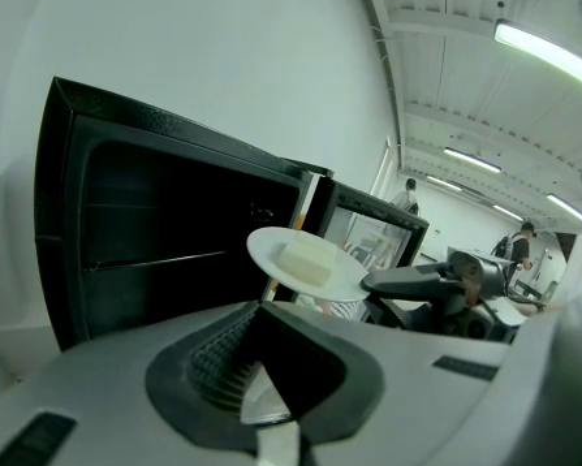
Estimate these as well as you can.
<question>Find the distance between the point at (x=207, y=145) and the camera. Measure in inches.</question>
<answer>6.2 inches.</answer>
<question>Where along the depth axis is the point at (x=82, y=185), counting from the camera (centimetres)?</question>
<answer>8.4 centimetres.</answer>
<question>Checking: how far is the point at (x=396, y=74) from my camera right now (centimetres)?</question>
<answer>179.4 centimetres.</answer>
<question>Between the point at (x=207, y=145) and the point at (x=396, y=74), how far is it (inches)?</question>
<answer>108.7 inches.</answer>
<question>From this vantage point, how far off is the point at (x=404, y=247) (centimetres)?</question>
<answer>52.3 centimetres.</answer>
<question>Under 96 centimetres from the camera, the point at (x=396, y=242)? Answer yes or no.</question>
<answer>Yes.</answer>
